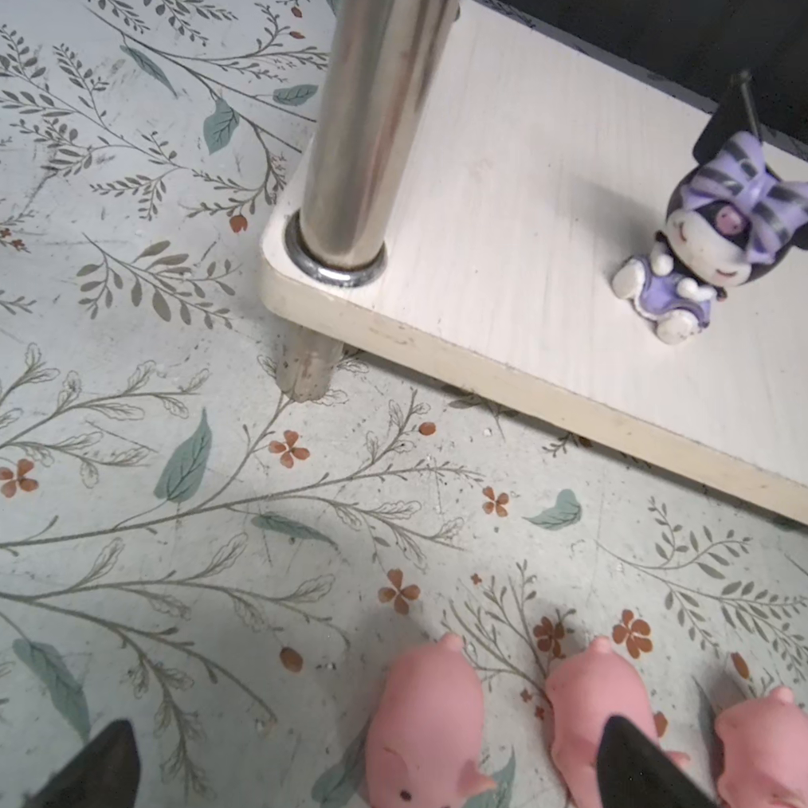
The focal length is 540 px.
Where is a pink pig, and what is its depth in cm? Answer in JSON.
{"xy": [427, 723], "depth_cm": 14.7}
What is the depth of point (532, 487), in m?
0.221
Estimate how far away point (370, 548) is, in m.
0.191
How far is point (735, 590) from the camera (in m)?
0.225
